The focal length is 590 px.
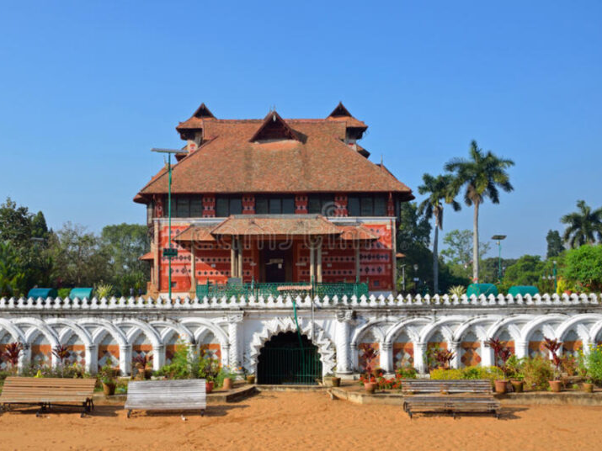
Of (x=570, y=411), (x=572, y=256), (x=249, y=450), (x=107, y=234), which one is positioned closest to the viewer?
(x=249, y=450)

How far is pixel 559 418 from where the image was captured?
1502cm

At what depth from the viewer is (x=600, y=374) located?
17645mm

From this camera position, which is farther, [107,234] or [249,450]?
[107,234]

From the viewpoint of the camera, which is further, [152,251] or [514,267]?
[514,267]

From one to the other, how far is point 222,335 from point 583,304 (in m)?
12.3

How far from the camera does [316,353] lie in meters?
20.4

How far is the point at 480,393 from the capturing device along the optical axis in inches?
622

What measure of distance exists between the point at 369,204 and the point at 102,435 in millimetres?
20962

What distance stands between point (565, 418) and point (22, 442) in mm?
12892

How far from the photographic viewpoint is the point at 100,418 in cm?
1458

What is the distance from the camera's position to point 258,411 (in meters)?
15.7

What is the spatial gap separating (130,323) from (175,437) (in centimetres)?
743

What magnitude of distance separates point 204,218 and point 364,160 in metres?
9.66

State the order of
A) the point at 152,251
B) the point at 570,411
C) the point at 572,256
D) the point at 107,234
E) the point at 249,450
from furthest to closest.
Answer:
the point at 107,234 → the point at 152,251 → the point at 572,256 → the point at 570,411 → the point at 249,450

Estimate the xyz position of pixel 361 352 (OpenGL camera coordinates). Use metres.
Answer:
(2.04, -4.27, -19.86)

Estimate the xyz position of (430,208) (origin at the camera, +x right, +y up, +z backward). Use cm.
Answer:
(1154, 154, -5278)

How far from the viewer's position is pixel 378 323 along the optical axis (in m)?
19.9

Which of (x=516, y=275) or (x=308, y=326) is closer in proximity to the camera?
(x=308, y=326)

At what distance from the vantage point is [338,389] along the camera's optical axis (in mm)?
17793

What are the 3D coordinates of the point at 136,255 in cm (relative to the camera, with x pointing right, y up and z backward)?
(-2030, -369, -7175)

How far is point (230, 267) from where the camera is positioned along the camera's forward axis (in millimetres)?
31218

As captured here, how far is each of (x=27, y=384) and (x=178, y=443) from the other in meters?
5.66
